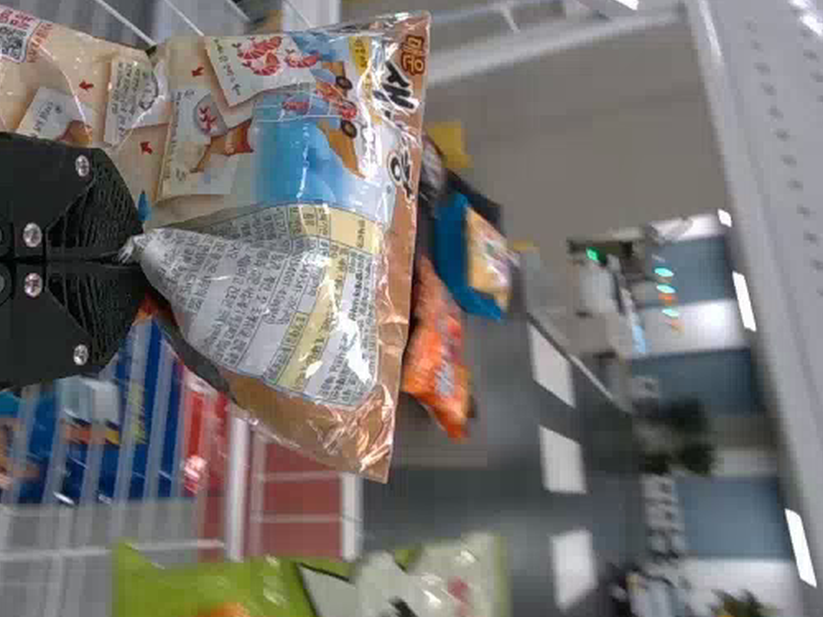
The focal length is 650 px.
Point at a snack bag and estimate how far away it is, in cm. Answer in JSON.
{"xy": [430, 598], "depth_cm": 36.1}
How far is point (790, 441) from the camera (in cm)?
32.3
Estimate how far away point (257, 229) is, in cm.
17.5
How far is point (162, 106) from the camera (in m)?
0.183
